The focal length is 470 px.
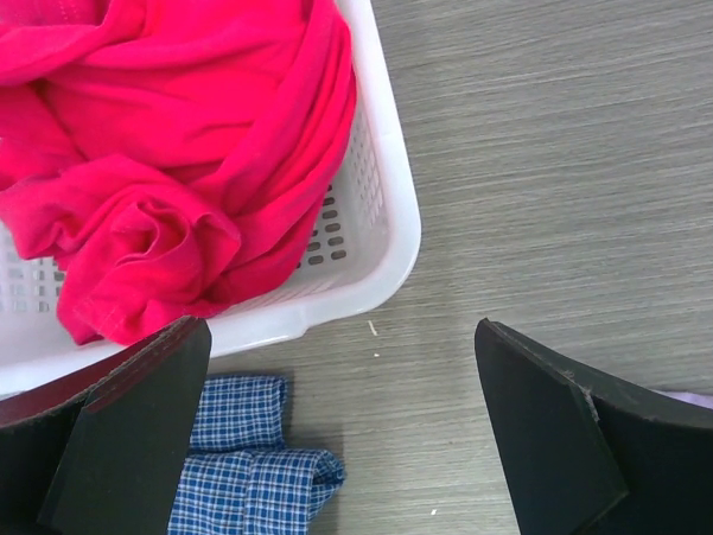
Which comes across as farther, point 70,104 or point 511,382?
point 70,104

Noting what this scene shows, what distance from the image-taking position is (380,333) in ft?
1.006

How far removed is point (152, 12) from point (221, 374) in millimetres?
218

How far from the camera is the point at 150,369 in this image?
0.104 metres

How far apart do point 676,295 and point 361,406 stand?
0.679ft

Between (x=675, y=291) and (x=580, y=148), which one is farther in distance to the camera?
(x=580, y=148)

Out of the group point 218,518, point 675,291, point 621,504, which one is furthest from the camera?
point 675,291

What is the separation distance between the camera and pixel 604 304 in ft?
0.949

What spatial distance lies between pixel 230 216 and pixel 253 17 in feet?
0.318

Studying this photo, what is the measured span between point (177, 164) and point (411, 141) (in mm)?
164

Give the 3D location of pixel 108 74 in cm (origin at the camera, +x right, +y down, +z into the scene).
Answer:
(-11.3, -8.8, 21.0)

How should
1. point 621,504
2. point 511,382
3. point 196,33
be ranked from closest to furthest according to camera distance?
point 621,504 < point 511,382 < point 196,33

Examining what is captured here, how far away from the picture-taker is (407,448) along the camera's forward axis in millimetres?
292

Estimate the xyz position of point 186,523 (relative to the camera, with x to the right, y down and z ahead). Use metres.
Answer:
(-0.098, 0.149, 0.265)

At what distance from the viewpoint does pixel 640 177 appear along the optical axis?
298 mm

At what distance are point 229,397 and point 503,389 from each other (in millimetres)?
214

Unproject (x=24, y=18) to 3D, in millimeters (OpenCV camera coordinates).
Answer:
(-173, -130, 240)

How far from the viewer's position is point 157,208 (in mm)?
210

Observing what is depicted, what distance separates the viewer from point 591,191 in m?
0.301

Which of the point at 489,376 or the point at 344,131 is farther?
the point at 344,131

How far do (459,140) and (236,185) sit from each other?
0.164 metres

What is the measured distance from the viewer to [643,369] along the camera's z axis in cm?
28.0

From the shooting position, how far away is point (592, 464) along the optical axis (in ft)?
0.264
